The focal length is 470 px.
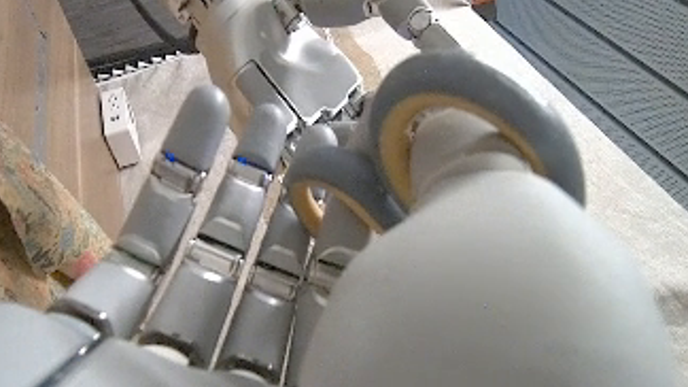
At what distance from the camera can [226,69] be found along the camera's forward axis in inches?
11.98

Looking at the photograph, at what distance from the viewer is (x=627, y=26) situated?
1730 millimetres

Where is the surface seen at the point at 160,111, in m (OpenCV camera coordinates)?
(-0.397, -0.158, 1.020)

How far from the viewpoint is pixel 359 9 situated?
30.1 centimetres

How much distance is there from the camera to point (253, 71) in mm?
305

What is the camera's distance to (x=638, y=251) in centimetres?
68.2

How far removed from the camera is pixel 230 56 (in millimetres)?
303

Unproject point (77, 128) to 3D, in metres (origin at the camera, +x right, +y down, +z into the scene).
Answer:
(-0.403, -0.088, 0.705)

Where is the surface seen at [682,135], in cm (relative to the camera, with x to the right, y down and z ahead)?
(107.4, -15.9, 161.3)

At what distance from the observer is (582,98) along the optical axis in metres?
1.955

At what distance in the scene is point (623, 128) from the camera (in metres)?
1.807

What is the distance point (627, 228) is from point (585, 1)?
1418mm

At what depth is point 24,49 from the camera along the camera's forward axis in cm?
58.0
